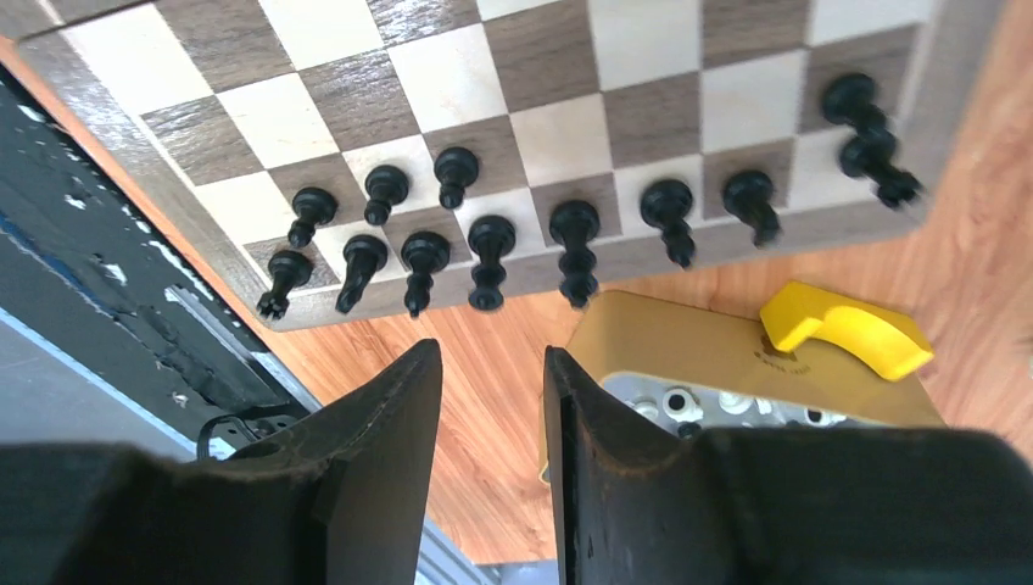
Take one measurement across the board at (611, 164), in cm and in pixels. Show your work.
Real size ≈ 29.3 cm
Opposite edges: (123, 164), (943, 164)
Size in the image = 943 - 123 = 820 px
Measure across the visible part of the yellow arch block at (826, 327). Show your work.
Real size ≈ 8.2 cm
Opposite edges: (763, 308), (930, 359)
Size in the image = √((930 - 763)² + (359 - 308)²) = 175 px
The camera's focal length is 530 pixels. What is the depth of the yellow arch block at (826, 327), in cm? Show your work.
Distance from the camera = focal length × real size / size in the image = 530 × 8.2 / 175 = 24.8 cm
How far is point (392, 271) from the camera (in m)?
0.225
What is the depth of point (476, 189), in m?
0.194
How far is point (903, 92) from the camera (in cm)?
16.2
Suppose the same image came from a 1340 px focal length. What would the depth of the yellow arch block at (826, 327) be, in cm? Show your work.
Distance from the camera = focal length × real size / size in the image = 1340 × 8.2 / 175 = 62.8 cm
